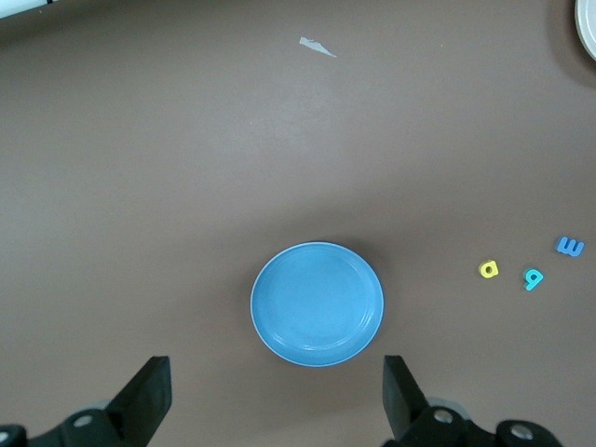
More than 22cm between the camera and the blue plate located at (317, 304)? Yes.
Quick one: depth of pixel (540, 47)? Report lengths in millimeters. 496mm.
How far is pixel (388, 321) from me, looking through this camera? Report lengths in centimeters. 57cm.
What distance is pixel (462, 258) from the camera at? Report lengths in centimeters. 55cm.
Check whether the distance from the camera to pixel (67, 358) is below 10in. No.
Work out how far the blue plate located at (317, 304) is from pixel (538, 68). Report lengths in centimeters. 46cm.
